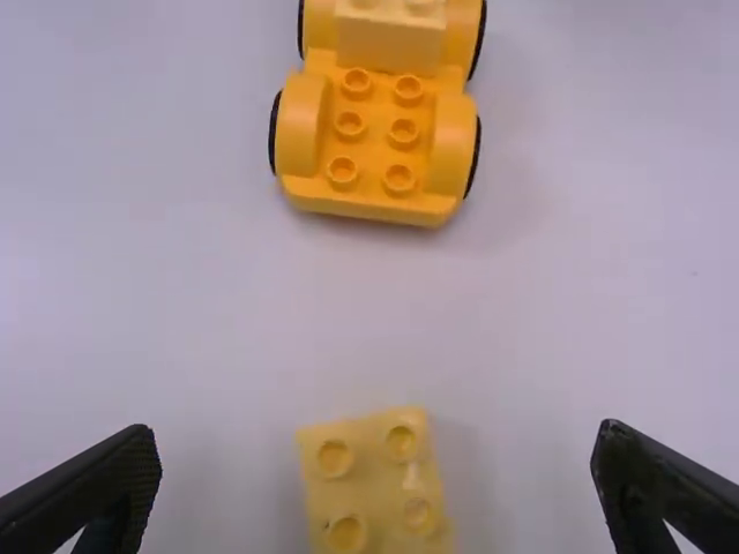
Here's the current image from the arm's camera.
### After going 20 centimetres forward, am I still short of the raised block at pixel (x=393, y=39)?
No

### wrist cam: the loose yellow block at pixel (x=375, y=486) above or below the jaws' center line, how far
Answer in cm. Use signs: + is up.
-1.6

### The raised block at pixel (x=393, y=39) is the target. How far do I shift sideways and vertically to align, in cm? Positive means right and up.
(0.5, 7.9)

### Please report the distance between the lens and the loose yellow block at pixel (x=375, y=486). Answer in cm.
10.6

